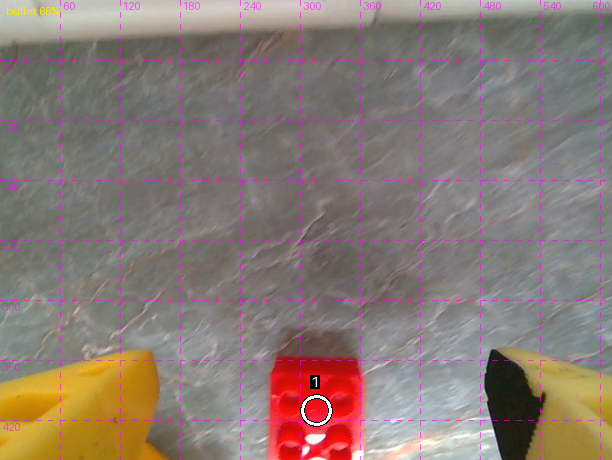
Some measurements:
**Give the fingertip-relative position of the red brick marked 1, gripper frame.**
Looks like 0 mm to the left, 43 mm down and 24 mm forward.

